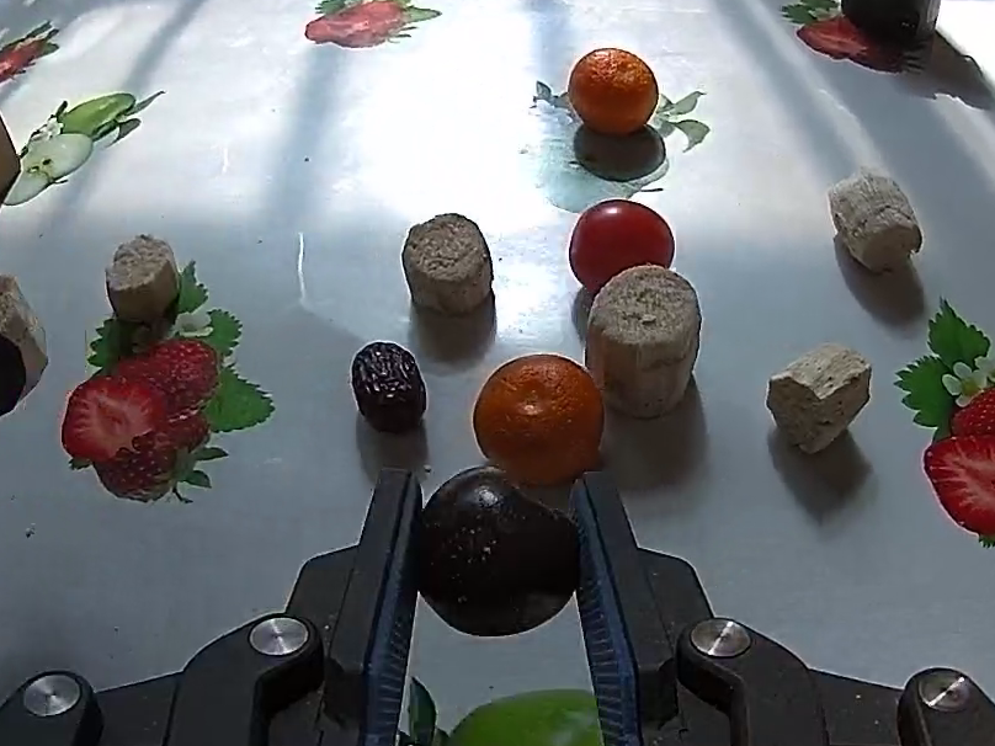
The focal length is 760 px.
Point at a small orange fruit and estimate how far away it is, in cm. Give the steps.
Location: (536, 420)
Endpoints: (473, 419), (604, 419)
Apparent size = 604 - 473 = 131 px
Real size ≈ 3.2 cm
Distance = focal length · real size / apparent size = 760 · 3.2 / 131 = 18.6 cm
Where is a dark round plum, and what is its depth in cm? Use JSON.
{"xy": [495, 553], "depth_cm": 10.1}
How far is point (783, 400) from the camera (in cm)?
18.6
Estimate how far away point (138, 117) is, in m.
0.342
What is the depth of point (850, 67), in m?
0.324
